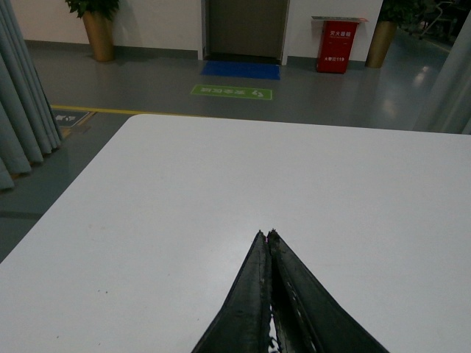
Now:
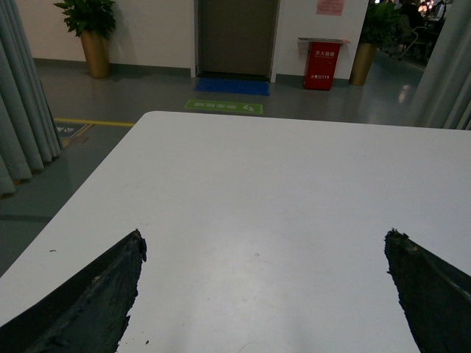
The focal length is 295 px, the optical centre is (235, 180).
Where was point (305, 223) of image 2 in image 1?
hidden
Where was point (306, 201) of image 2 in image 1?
[311, 242]
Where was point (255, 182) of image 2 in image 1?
[250, 213]
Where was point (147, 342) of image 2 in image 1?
out of view
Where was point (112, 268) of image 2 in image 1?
on the gripper
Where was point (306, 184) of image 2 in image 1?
[312, 216]
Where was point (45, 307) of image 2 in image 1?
on the gripper
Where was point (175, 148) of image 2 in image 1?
[161, 162]
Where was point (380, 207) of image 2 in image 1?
[403, 251]
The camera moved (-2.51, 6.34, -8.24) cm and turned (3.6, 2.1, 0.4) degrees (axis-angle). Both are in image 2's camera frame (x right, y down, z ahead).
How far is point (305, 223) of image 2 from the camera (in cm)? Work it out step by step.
Match in image 1: hidden, so can't triangulate
Depth ~ 37.9 cm
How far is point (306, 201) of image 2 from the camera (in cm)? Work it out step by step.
Match in image 1: (311, 242)
Lens distortion: small
With the camera's turn undone = (311, 242) rotated by (-3.6, -2.1, -0.4) degrees = (301, 260)
Parallax in y = 260 - 201 = 59 px
Pixels from centre = 260 - 180 = 80 px
Depth = (focal length * move down - pixels from centre * move ahead) / parallax = (295 * 6.34 - 80 * (-8.24)) / 59 = (1870.3 - (-659.2)) / 59 = 2529.5 / 59 = 42.9 cm
